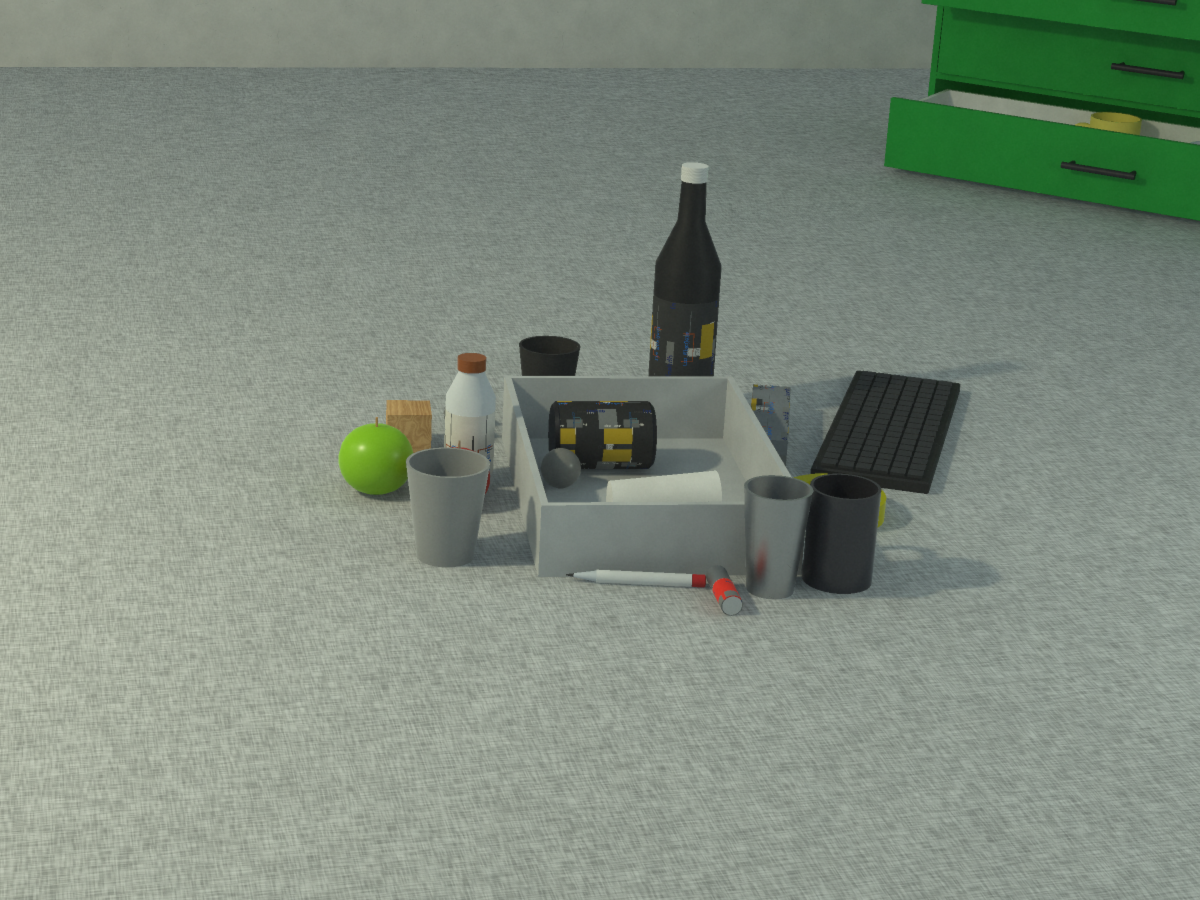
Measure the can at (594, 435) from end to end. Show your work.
Physical span ~ 11.6 cm
Edge pixels: (548, 435), (656, 435)
Apparent span = 656 - 548 = 108 px
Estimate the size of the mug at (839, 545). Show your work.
Physical span ~ 12.0 cm
Edge pixels: (835, 593), (847, 474)
Apparent span = sqrt((847 - 835)**2 + (593 - 474)**2) = 120 px
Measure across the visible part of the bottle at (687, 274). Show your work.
Physical span ~ 24.3 cm
Edge pixels: (681, 375), (695, 163)
Apparent span = sqrt((695 - 681)**2 + (375 - 163)**2) = 212 px
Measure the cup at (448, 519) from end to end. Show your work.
Physical span ~ 11.9 cm
Edge pixels: (448, 448), (448, 566)
Apparent span = 566 - 448 = 118 px
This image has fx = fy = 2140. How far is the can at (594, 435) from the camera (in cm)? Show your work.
Depth = focal length * physical span / apparent span = 2140 * 11.6 / 108 = 229.9 cm
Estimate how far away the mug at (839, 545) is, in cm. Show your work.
Depth = focal length * physical span / apparent span = 2140 * 12.0 / 120 = 214.0 cm
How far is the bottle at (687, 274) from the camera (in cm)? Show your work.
Depth = focal length * physical span / apparent span = 2140 * 24.3 / 212 = 245.3 cm
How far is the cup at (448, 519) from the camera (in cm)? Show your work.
Depth = focal length * physical span / apparent span = 2140 * 11.9 / 118 = 215.8 cm
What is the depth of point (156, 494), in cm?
221.0
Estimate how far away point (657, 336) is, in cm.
245.5
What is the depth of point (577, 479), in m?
2.301
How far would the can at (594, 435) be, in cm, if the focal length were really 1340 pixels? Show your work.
Depth = focal length * physical span / apparent span = 1340 * 11.6 / 108 = 143.9 cm
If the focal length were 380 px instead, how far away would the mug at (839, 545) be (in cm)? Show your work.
Depth = focal length * physical span / apparent span = 380 * 12.0 / 120 = 38.0 cm
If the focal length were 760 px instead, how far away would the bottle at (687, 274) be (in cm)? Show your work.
Depth = focal length * physical span / apparent span = 760 * 24.3 / 212 = 87.1 cm
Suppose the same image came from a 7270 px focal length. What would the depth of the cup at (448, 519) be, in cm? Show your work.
Depth = focal length * physical span / apparent span = 7270 * 11.9 / 118 = 733.2 cm
